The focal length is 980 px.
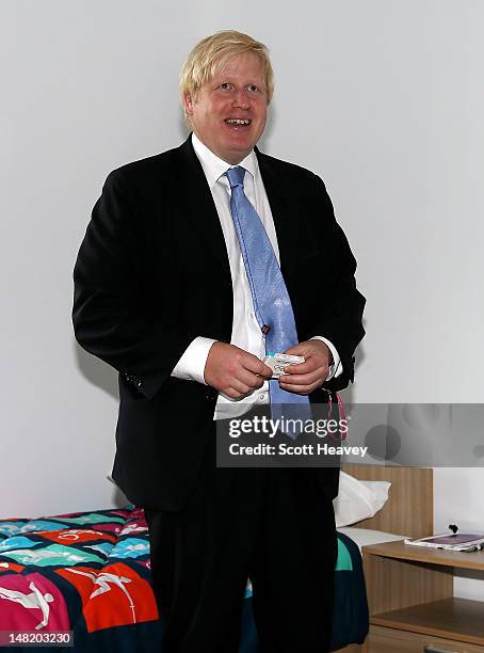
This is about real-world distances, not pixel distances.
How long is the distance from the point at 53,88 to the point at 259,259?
6.41 feet

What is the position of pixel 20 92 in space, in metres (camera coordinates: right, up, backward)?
(-0.73, 0.78, -3.26)

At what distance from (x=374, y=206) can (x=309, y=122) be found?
423mm

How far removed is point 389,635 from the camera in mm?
2725

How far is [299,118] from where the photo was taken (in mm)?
3512

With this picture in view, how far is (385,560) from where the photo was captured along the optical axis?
9.32ft

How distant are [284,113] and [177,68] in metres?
0.49

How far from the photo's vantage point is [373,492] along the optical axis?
10.0 ft

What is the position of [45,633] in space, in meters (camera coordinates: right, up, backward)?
(-0.41, -0.64, -2.05)

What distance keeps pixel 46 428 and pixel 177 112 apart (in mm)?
1288

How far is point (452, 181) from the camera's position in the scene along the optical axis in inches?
121

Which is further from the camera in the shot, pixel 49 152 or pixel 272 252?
pixel 49 152

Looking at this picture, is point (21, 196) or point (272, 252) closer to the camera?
point (272, 252)

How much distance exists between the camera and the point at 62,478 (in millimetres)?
3352

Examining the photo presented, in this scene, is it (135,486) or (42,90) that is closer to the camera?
(135,486)

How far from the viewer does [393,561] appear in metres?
2.87

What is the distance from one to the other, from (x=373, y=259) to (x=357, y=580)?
43.3 inches

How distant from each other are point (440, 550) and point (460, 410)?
1.58 ft

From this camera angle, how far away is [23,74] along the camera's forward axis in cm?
327

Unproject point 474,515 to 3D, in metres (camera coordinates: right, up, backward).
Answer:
(0.71, -0.57, -2.99)

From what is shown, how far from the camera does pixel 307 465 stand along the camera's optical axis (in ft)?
5.37
